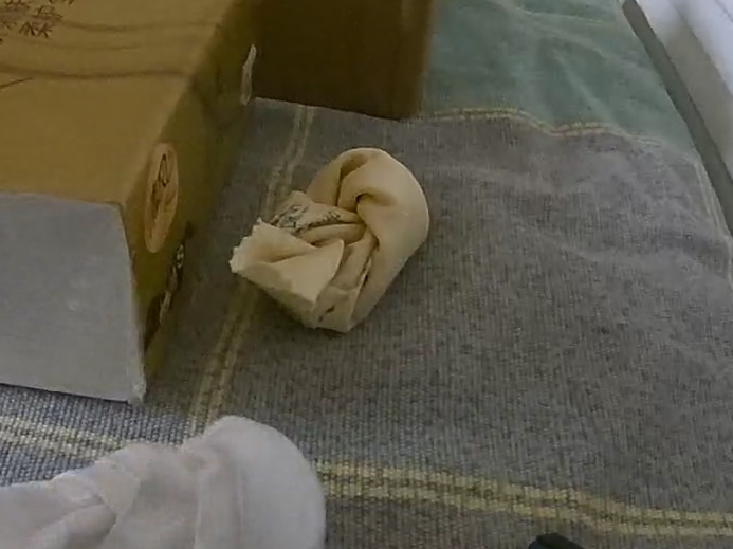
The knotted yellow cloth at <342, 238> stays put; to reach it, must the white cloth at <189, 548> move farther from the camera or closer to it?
Farther.
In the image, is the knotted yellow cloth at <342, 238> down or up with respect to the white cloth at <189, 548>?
Up.
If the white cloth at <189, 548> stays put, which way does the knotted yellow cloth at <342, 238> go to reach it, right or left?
Left.
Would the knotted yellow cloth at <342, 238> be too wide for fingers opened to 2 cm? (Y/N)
Y.
